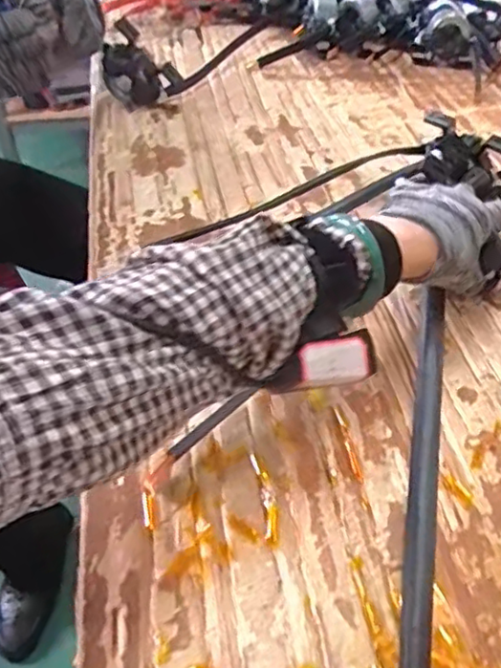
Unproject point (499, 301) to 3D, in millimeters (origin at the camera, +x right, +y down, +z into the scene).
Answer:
(235, -31, 558)

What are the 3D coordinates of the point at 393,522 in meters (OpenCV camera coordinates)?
(0.095, 0.124, 0.405)

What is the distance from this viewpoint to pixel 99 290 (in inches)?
11.73

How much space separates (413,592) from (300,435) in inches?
5.36

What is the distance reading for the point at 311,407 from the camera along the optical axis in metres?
0.47

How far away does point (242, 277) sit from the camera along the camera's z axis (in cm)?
32.0

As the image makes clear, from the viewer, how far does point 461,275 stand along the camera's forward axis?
1.460 feet

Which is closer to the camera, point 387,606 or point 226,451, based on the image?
point 387,606

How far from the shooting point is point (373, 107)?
845 mm

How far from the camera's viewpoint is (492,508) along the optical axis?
0.41m

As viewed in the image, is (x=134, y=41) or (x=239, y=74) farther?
(x=239, y=74)

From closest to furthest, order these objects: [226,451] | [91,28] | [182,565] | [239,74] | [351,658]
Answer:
[351,658]
[182,565]
[226,451]
[91,28]
[239,74]

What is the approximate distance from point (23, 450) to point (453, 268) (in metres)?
0.31

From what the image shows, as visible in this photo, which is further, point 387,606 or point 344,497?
point 344,497

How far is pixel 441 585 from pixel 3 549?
0.82 meters

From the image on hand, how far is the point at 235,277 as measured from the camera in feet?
1.04

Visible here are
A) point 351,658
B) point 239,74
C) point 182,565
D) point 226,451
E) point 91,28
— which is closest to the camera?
point 351,658

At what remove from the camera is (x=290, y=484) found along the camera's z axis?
1.400 feet

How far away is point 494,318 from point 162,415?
362 mm

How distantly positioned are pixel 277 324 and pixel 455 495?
19.3 cm

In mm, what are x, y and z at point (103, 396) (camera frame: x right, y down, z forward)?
(-59, 25, 266)

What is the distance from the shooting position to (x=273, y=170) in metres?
0.73

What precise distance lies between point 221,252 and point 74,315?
0.265 ft
